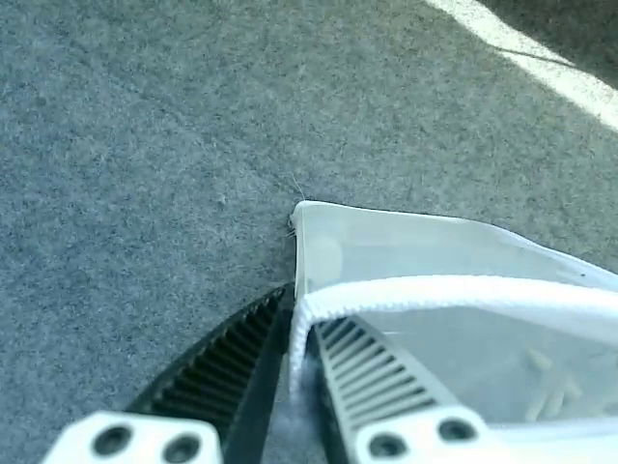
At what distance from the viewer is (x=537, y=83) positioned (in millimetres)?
329

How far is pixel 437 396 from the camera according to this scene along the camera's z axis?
0.084m

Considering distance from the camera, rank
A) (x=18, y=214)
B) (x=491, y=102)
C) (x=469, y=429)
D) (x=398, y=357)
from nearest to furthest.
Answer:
(x=469, y=429)
(x=398, y=357)
(x=18, y=214)
(x=491, y=102)

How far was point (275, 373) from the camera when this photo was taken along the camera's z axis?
110mm

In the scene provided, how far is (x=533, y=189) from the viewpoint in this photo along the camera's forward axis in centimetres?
31.3

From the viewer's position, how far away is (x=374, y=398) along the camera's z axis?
0.087 metres

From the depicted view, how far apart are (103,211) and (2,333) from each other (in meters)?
0.102

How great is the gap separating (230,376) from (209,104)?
0.263m

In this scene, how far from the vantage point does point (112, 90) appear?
1.052ft

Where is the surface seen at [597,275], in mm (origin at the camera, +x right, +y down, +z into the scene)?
(199, 30, 303)

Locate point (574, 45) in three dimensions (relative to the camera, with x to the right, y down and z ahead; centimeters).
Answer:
(20.4, -14.3, 33.5)

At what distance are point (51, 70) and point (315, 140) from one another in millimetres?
202

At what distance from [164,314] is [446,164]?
0.729ft

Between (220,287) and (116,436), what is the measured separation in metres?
0.223

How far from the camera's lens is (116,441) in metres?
0.074

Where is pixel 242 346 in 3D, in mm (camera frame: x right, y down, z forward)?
(-16, 28, 108)

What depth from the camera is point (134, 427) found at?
7.4cm

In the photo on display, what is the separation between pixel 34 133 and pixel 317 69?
0.210 meters

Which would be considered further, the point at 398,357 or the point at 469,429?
the point at 398,357

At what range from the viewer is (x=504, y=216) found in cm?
30.9

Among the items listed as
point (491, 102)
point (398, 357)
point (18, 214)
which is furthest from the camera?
point (491, 102)
